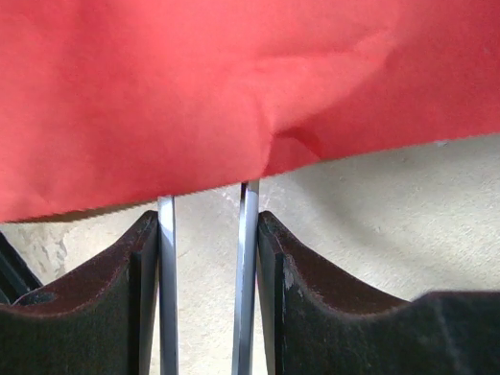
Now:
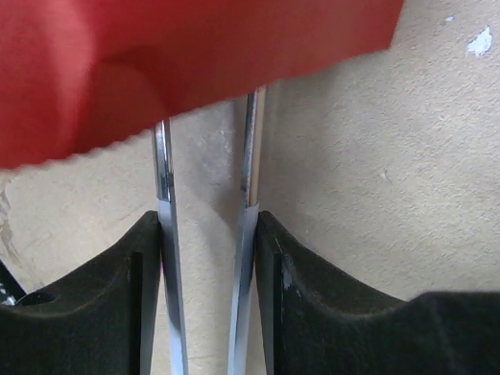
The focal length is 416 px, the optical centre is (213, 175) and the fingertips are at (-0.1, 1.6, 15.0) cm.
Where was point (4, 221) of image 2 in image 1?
[60, 265]
